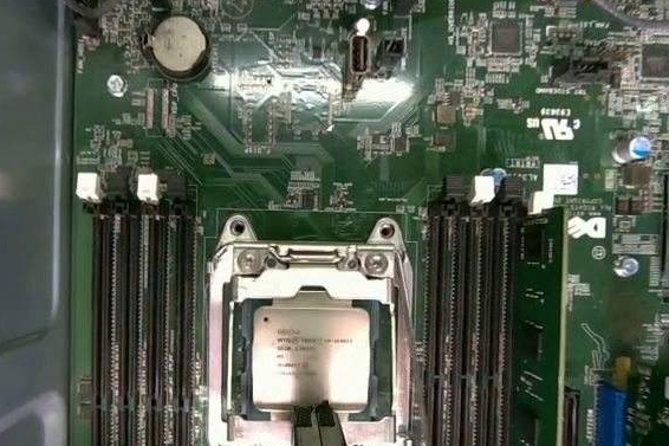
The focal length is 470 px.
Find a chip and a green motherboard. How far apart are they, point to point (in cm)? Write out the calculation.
Chip: at (505, 33), depth ≈ 17.6 cm
Green motherboard: at (518, 86), depth ≈ 17.6 cm
Gap across the image ≈ 2.1 cm
Depth gap = 17.6 - 17.6 = 0.0 cm
Straight-line distance = √(gap across the image² + depth gap²) = √(2.1² + 0.0²) = 2.1 cm
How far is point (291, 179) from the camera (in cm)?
17.6
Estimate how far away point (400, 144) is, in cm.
17.6
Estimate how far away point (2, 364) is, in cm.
13.7
